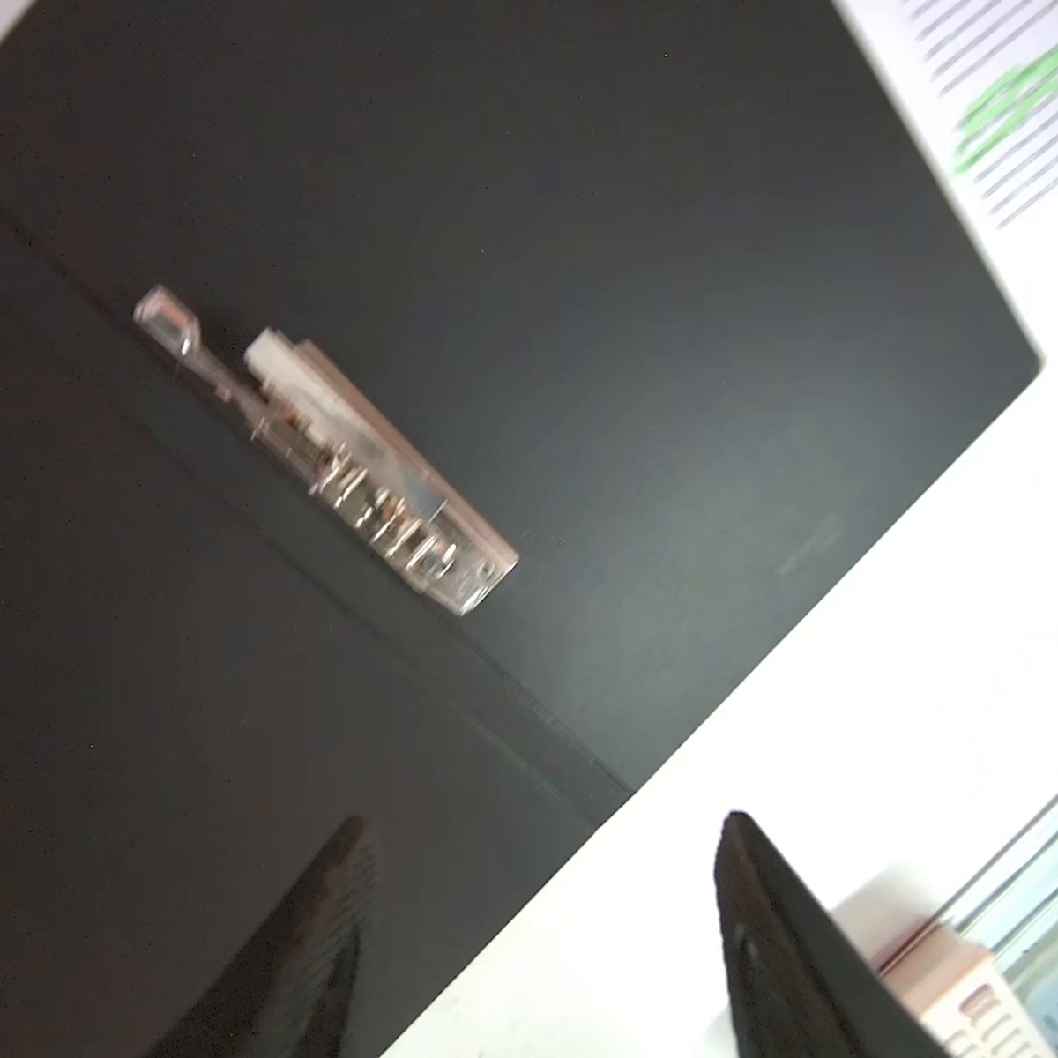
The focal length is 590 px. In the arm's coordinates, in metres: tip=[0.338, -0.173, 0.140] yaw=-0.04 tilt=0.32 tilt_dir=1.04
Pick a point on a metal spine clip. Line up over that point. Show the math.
Metal spine clip: at (301, 406)
Going straight down, the gripper lands at: (476, 601)
Offset right in the picture ≈ -0.057 m
Offset up in the picture ≈ 0.068 m
Picture right, in the arm's axes = (cos(yaw), sin(yaw)) = (cos(-0.04), sin(-0.04)) = (0.999, -0.040)
Picture up, in the arm's axes = (-sin(yaw), cos(yaw)) = (0.040, 0.999)
Move = offset right × picture right + offset up × picture up = -0.057 × (0.999, -0.040) + 0.068 × (0.040, 0.999) = (-0.054, 0.070) m
Goal = tip + move = (0.338, -0.173) + (-0.054, 0.070) = (0.284, -0.103) m
Distance to move = √((-0.054)² + 0.070²) = 0.088 m
Lined up to begin with (within 0.02 m)? 0.088 ≥ 0.02, so no
